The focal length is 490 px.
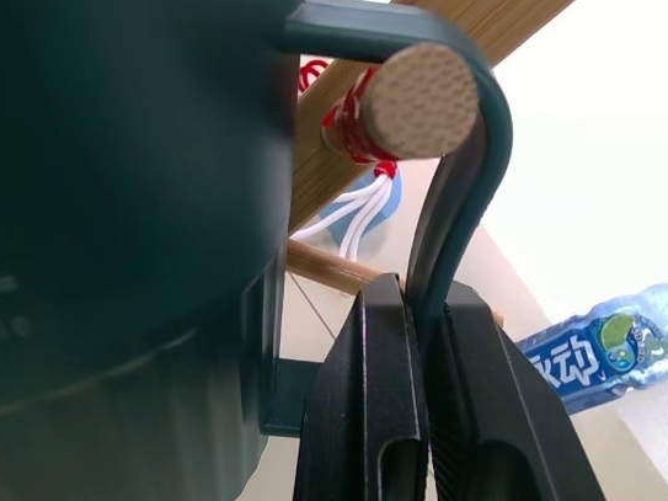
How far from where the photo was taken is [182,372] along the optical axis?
7.3 cm

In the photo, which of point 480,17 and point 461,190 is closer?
point 461,190

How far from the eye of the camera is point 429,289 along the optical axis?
0.074 meters

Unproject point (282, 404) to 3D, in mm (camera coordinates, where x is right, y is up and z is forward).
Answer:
(-11, -34, 106)

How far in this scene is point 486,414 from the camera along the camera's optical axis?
2.41 inches

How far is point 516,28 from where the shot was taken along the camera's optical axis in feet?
0.336

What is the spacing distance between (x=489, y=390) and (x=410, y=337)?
1.3 cm

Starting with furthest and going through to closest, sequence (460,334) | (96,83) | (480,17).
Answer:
(480,17) > (460,334) > (96,83)

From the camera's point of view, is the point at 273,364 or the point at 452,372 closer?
the point at 452,372

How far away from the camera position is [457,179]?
6.6 cm

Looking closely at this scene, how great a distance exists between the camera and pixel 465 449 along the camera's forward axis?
60 millimetres

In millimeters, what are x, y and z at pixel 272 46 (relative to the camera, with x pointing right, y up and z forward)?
(-8, 26, 62)

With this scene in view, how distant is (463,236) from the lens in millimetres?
68

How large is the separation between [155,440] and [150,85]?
0.180 feet

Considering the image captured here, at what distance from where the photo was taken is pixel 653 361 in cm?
27.7

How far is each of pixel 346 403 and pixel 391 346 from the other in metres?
0.011

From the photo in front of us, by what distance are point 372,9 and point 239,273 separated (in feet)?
0.131

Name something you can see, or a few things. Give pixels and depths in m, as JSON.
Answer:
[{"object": "red-wrapped peg", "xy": [420, 100], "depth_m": 0.055}]
